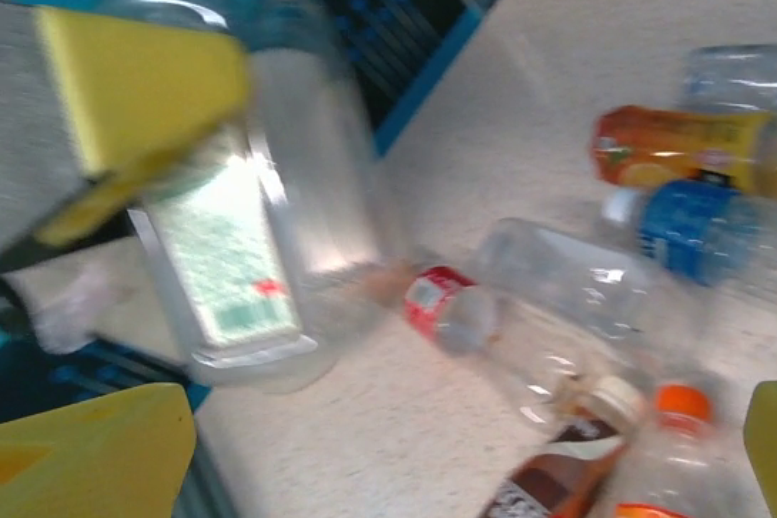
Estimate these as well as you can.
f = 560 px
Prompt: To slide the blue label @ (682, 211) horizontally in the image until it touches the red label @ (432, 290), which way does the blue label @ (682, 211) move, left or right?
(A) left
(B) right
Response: (A) left

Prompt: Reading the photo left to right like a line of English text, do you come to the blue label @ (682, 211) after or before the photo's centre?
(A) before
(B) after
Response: (B) after

